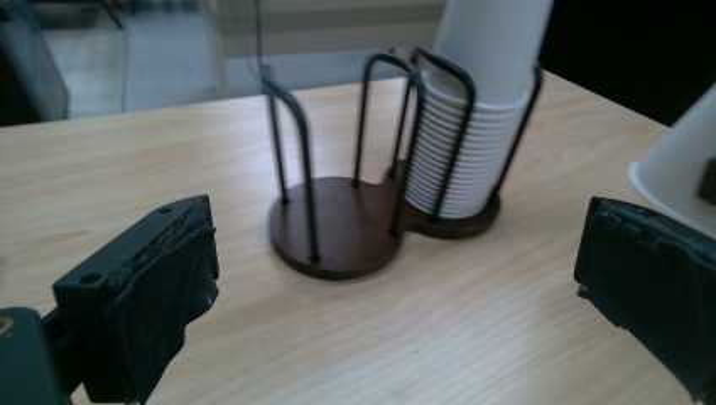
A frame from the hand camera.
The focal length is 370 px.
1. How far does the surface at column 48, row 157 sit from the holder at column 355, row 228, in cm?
30.0 centimetres
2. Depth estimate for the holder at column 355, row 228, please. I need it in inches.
11.1 inches
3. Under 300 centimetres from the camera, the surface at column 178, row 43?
yes
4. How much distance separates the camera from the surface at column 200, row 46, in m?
2.443 metres
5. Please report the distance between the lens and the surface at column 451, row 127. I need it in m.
0.248 metres
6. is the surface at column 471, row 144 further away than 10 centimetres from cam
yes
